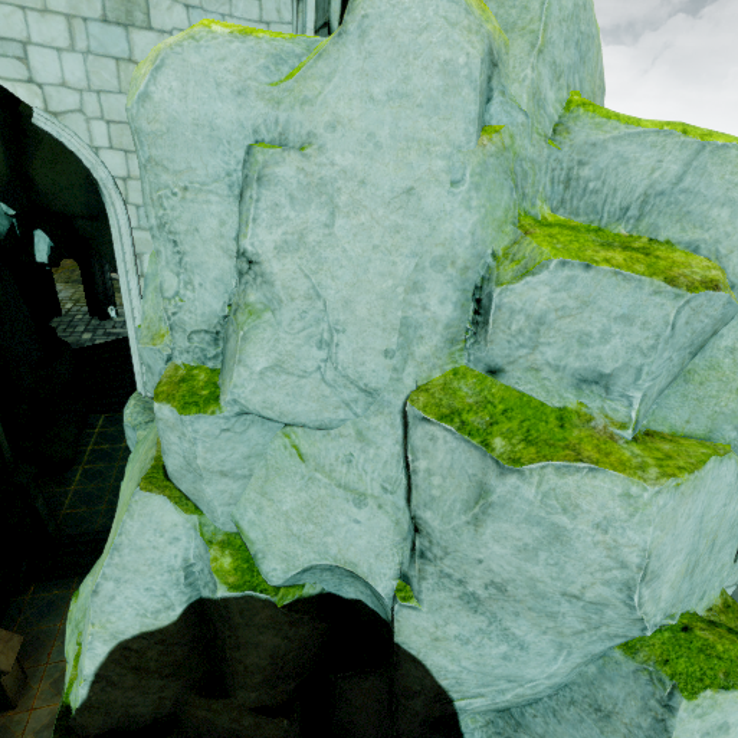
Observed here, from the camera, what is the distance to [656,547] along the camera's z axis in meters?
2.89

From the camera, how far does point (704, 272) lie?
2.99 meters

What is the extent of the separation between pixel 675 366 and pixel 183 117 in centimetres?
413

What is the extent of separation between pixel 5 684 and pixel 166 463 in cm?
1309

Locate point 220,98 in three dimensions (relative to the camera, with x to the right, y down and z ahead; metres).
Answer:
(-1.08, -2.00, 3.53)

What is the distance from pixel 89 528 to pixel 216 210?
17.9 m

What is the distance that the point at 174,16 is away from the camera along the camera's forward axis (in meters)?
7.02

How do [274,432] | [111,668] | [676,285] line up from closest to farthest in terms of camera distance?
[676,285] < [274,432] < [111,668]

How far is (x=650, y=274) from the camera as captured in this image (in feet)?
9.58

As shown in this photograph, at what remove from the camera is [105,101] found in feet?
24.1

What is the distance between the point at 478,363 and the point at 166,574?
3.91 meters

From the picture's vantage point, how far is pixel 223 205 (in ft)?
12.6

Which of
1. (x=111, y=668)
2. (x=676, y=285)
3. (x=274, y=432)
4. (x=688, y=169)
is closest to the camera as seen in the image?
(x=676, y=285)

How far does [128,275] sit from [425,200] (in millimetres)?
6993

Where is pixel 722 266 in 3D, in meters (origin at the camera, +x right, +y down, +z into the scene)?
(2.72, -0.78, 3.33)

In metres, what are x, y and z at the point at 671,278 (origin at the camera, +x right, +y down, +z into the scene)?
(1.99, -0.59, 2.88)

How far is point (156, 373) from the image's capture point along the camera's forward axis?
15.6 feet

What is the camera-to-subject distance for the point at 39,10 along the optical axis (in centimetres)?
673

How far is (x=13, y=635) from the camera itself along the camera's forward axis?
12960 mm

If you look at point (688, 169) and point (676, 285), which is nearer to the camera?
point (676, 285)

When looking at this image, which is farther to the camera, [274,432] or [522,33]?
[274,432]

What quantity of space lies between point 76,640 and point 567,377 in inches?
286

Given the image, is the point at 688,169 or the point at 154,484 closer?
the point at 688,169
